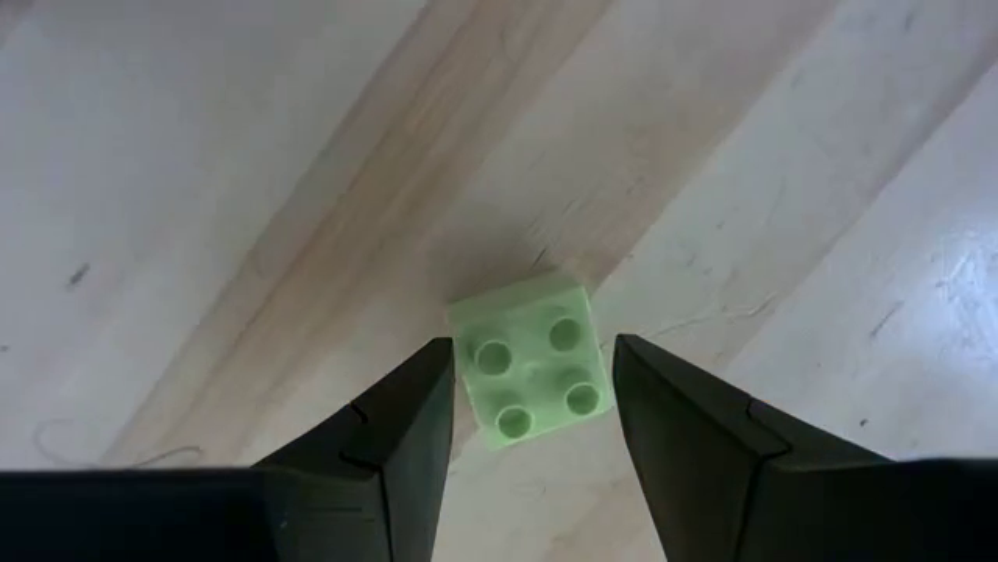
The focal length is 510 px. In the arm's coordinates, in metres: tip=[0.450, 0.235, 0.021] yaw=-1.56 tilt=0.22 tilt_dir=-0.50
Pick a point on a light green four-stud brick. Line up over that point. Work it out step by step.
Light green four-stud brick: pixel (530, 380)
Where the gripper would land: (543, 361)
Gap right in the picture ≈ -0.003 m
Gap up in the picture ≈ -0.005 m
Picture right, in the arm's axes = (cos(yaw), sin(yaw)) = (cos(-1.56), sin(-1.56)) = (0.011, -1.000)
Picture up, in the arm's axes = (-sin(yaw), cos(yaw)) = (1.000, 0.011)
Move = gap right × picture right + gap up × picture up = -0.003 × (0.011, -1.000) + (-0.005) × (1.000, 0.011) = (-0.005, 0.003) m
Target = tip + move = (0.450, 0.235) + (-0.005, 0.003) = (0.445, 0.238) m
Length of the move = √((-0.005)² + 0.003²) = 0.006 m
Lined up already (within 0.02 m)? 0.006 < 0.02, so yes
